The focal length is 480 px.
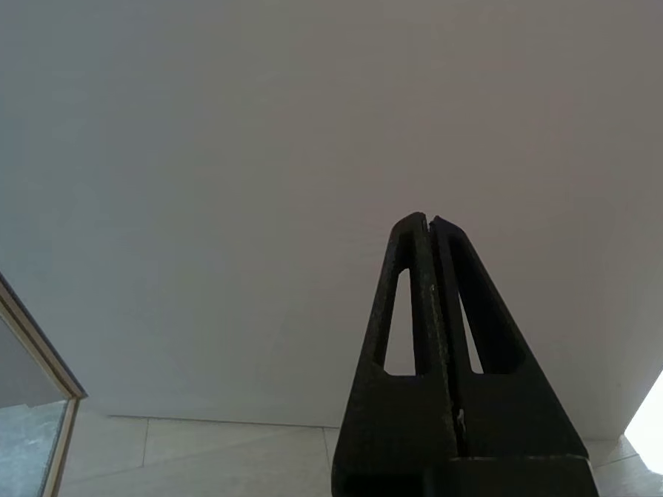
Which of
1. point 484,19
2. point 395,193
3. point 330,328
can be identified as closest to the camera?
point 484,19

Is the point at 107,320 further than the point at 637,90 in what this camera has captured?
Yes

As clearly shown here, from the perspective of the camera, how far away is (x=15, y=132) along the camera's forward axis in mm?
543

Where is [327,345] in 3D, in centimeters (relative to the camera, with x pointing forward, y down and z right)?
(71.7, 14.3, -0.6)

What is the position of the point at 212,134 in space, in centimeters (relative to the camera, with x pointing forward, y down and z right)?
(51.0, -11.5, -11.9)

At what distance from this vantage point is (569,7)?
1.235 ft

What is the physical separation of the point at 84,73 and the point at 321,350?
45.5 centimetres

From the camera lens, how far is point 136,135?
52.3 centimetres

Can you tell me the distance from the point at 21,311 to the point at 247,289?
15.37 inches

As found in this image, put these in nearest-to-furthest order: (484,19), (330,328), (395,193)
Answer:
(484,19)
(395,193)
(330,328)

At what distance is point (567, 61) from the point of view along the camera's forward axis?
40.3cm

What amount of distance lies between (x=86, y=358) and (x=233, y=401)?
0.805 ft

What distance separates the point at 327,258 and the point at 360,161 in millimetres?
145

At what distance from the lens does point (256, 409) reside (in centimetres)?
86.5

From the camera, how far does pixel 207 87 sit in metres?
0.476

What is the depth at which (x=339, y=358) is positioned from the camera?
0.732 meters

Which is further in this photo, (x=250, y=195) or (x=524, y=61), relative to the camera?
(x=250, y=195)

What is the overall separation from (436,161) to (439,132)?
33 millimetres

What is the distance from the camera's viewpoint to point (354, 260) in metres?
0.597

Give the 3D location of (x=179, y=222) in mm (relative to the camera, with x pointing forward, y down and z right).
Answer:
(597, -30, -178)

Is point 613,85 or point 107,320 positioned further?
point 107,320

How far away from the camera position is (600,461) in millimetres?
797

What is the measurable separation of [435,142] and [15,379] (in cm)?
87.5
